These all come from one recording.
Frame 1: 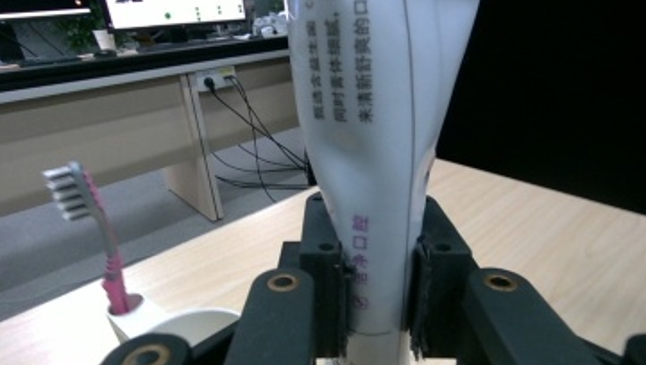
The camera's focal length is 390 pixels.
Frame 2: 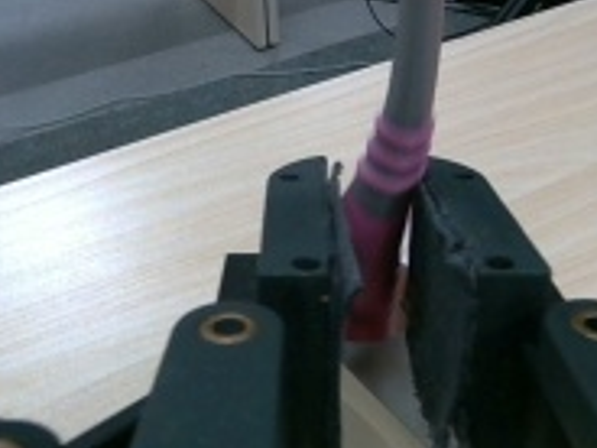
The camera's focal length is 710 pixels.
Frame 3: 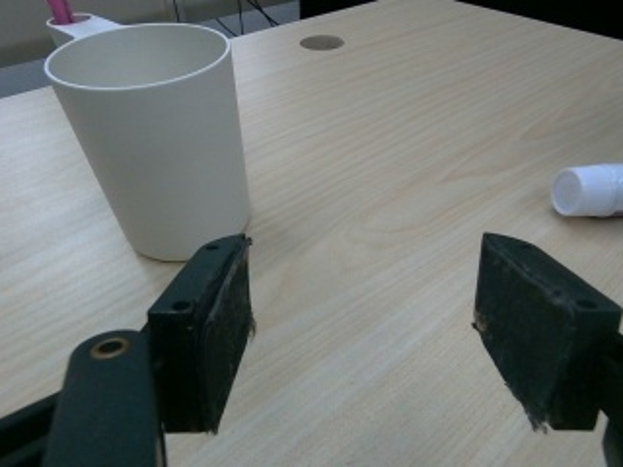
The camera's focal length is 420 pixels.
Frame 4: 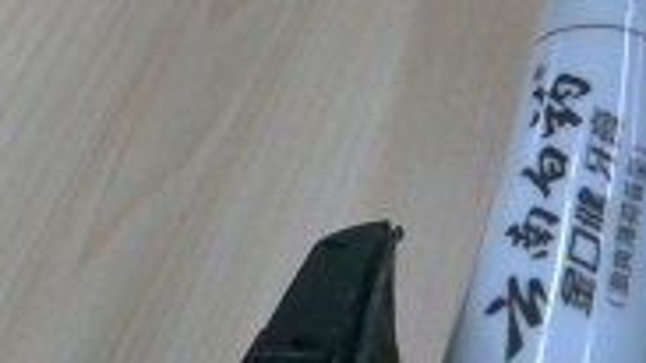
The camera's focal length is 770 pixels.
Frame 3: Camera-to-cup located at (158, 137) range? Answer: approximately 17.1cm
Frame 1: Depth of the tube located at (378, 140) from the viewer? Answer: approximately 6.9cm
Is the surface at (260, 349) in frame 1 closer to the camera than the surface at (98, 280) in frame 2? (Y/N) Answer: Y
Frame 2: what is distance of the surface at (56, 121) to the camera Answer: approximately 147.1cm
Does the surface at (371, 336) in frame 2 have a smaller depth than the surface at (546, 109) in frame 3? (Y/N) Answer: Y
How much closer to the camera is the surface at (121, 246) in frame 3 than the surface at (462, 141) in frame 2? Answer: 7.2cm
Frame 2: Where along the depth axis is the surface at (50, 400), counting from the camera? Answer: approximately 22.2cm
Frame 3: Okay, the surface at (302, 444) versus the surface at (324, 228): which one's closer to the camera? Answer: the surface at (302, 444)
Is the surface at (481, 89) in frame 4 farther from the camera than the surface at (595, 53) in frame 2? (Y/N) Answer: N
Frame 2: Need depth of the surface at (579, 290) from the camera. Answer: approximately 24.1cm
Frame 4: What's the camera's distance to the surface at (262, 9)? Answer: approximately 26.0cm
